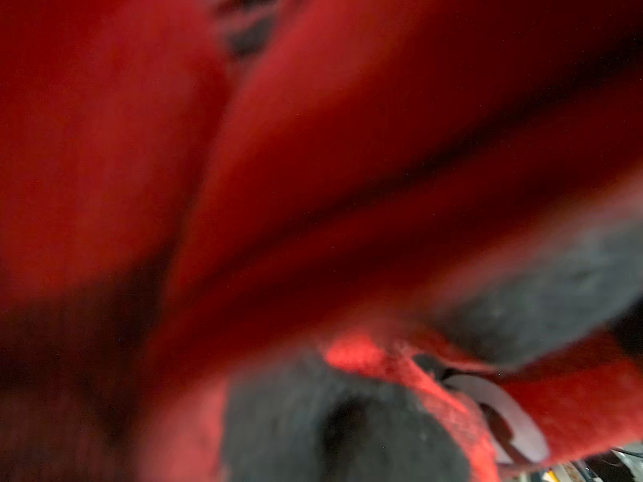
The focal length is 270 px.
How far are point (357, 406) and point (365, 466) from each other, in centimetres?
1.0 cm

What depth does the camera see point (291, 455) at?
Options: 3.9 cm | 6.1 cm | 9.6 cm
6.1 cm

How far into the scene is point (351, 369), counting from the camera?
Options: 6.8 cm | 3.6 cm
6.8 cm

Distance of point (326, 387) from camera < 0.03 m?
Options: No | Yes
No

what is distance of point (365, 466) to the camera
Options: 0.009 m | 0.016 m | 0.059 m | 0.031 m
0.059 m

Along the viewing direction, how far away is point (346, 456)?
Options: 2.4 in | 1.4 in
2.4 in

